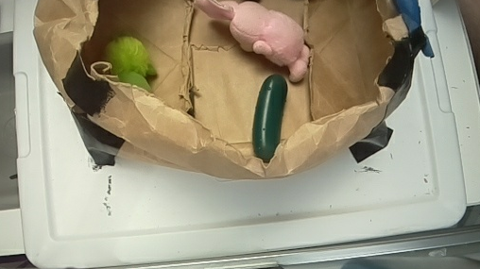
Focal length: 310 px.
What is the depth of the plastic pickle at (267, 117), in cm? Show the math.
Real size ≈ 2.4 cm
Opposite edges: (255, 116), (282, 120)
Size in pixels = sqrt((282 - 255)^2 + (120 - 116)^2) = 27 px
Distance from the camera = focal length * real size / size in pixels = 310 * 2.4 / 27 = 27.6 cm
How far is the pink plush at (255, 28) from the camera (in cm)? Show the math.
Real size ≈ 3.6 cm
Opposite edges: (242, 48), (268, 9)
Size in pixels = sqrt((268 - 242)^2 + (48 - 9)^2) = 47 px
Distance from the camera = focal length * real size / size in pixels = 310 * 3.6 / 47 = 23.7 cm
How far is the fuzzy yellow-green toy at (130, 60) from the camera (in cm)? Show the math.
Real size ≈ 4.4 cm
Opposite edges: (105, 52), (154, 69)
Size in pixels = sqrt((154 - 105)^2 + (69 - 52)^2) = 52 px
Distance from the camera = focal length * real size / size in pixels = 310 * 4.4 / 52 = 26.2 cm
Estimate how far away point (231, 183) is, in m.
0.281
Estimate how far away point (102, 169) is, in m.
0.287
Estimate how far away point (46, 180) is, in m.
0.289
